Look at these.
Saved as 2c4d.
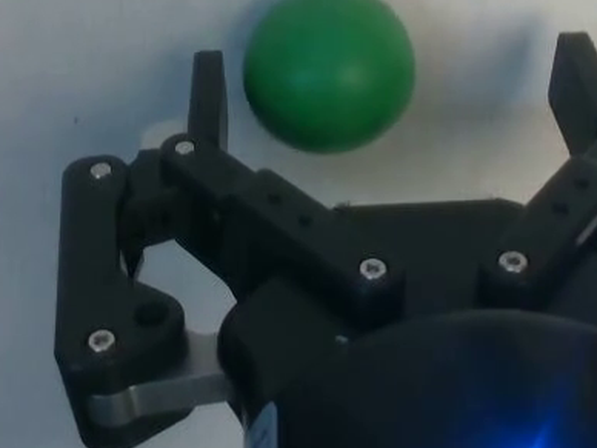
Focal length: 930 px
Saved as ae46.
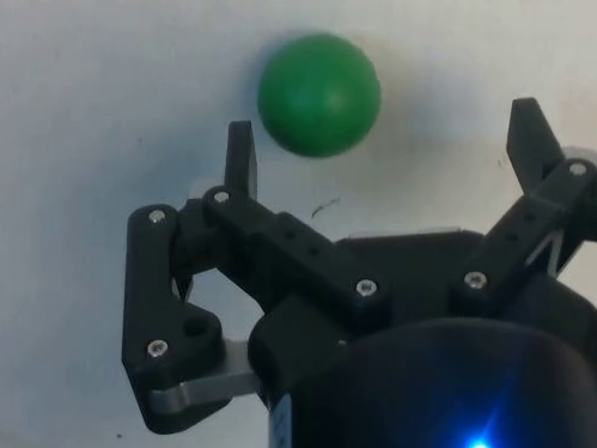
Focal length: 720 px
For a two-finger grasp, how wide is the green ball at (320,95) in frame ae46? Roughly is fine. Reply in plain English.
It measures about 4 cm.
